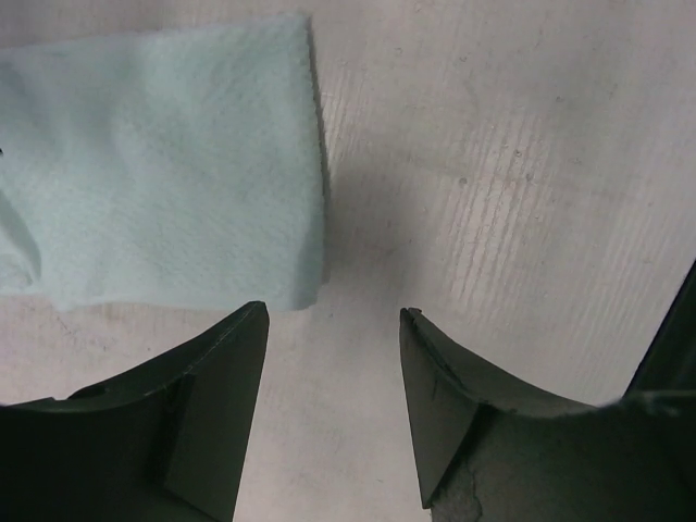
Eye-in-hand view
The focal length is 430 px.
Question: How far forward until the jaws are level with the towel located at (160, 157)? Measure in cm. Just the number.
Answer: 8.2

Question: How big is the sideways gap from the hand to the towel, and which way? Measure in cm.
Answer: 8.3 left

